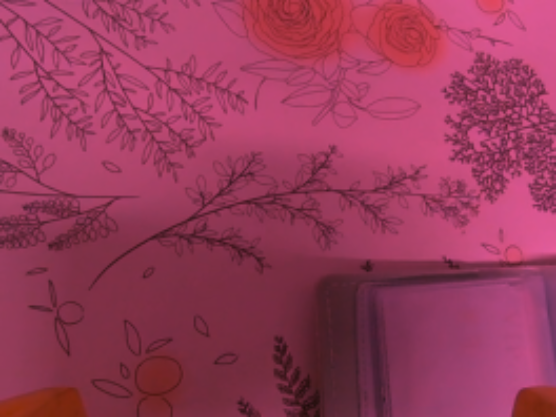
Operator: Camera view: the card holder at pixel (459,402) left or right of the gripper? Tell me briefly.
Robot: The lateral correction needed for the card holder at pixel (459,402) is to the right.
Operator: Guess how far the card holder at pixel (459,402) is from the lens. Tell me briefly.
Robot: The camera sees the card holder at pixel (459,402) at a depth of 14.4cm.
